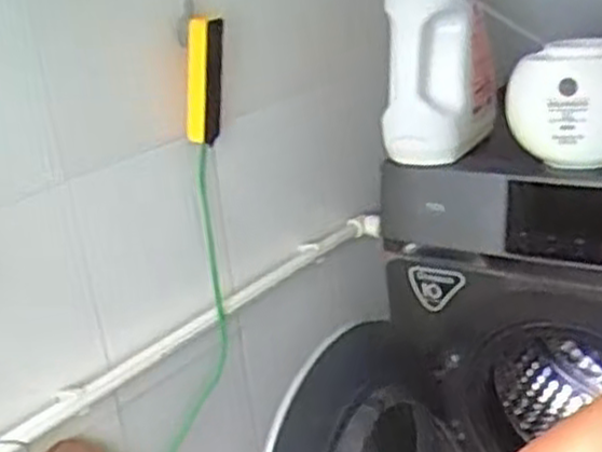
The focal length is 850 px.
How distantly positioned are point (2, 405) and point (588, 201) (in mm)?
830

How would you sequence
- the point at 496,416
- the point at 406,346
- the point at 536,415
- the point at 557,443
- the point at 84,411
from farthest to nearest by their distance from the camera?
1. the point at 536,415
2. the point at 496,416
3. the point at 406,346
4. the point at 84,411
5. the point at 557,443

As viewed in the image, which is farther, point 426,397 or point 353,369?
point 426,397

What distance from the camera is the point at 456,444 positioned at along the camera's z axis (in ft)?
4.562

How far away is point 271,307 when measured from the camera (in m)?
1.348

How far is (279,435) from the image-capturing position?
1.037m

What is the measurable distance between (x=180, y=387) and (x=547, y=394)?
2.684 feet

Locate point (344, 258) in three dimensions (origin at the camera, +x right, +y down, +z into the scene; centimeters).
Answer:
(7.6, 5.6, 147.7)

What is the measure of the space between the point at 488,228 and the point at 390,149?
18.4cm

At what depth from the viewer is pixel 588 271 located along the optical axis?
1.137m

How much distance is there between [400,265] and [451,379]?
19.6cm

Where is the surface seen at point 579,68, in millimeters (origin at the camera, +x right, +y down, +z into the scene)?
(362, -204, 1093)

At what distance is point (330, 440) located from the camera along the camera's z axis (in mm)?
1096

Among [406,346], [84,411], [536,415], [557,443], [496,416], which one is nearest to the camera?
[557,443]

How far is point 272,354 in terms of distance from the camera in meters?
1.392

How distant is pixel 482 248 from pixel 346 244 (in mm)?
316

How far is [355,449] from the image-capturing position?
1.128 metres

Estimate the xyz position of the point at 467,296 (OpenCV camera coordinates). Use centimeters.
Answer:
(24.8, 10.4, 125.4)

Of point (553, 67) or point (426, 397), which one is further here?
point (426, 397)

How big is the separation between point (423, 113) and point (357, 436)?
18.16 inches

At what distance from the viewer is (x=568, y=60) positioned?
3.620ft

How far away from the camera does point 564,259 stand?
116.0 centimetres

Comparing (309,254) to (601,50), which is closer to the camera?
(601,50)
